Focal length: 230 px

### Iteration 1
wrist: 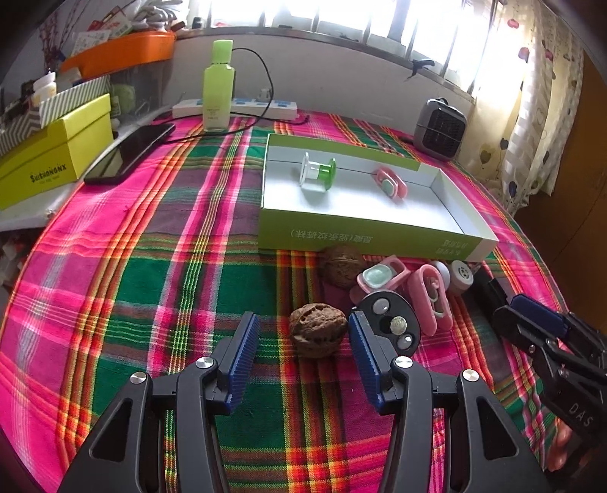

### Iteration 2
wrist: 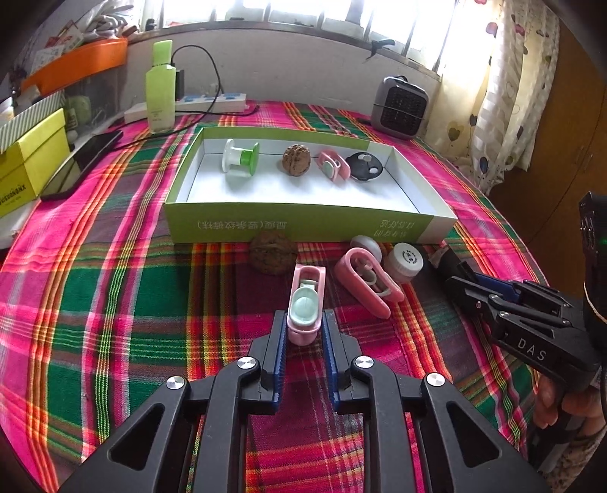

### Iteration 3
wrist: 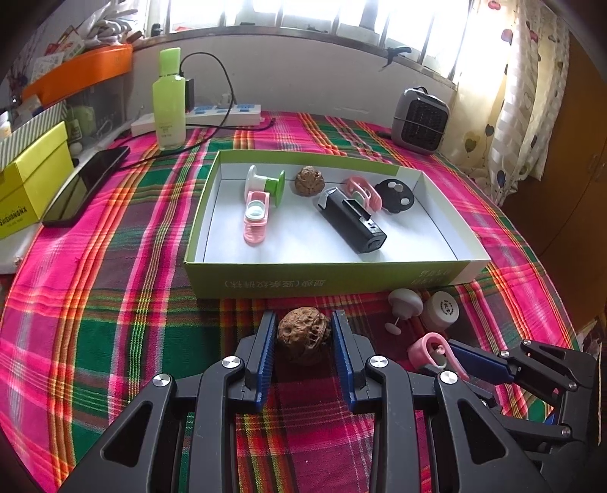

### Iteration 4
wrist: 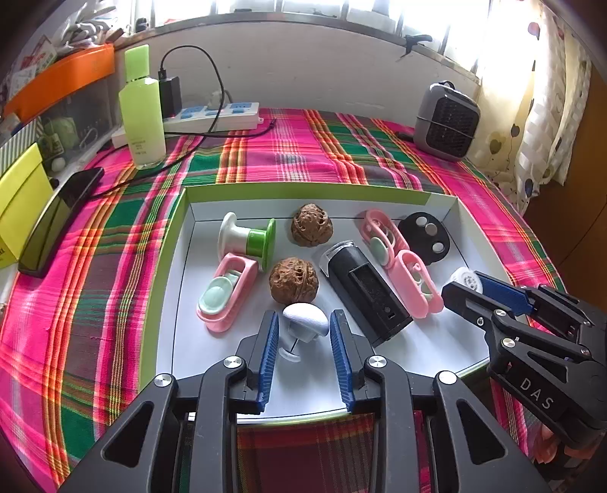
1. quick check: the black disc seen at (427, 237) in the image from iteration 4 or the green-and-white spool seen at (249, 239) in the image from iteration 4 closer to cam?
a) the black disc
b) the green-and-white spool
b
